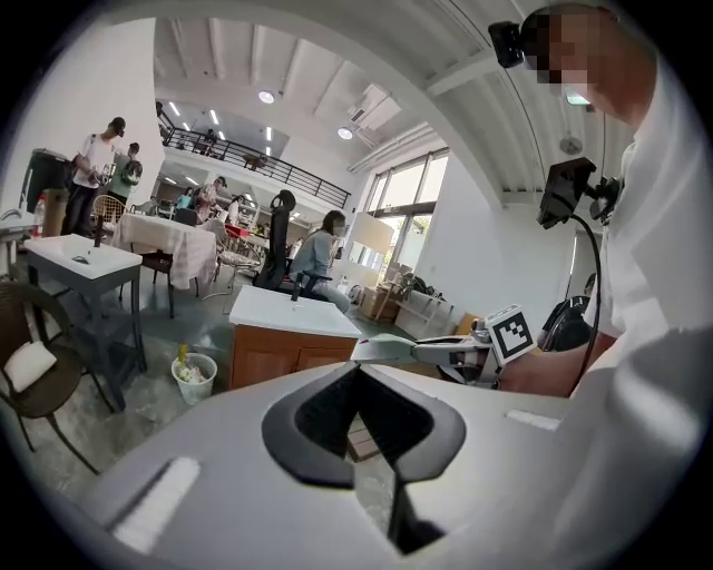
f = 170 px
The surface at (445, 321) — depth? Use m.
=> 2.241 meters
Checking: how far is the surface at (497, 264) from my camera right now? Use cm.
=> 199.6 centimeters
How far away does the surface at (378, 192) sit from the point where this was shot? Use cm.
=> 562.2 centimeters
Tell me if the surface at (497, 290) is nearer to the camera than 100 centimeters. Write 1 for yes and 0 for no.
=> 0
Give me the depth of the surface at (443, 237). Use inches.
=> 111.9 inches
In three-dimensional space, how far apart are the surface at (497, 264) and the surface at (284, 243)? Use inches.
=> 105.9 inches
